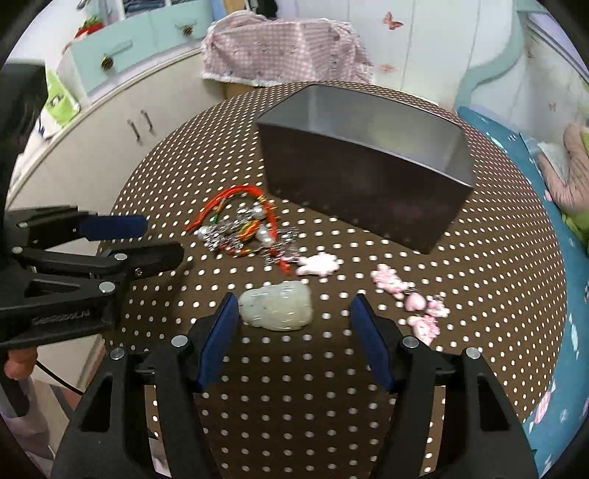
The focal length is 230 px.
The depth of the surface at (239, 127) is 10.4 inches.
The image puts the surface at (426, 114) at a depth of 5.6 inches.
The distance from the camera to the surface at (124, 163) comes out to 25.3 inches.
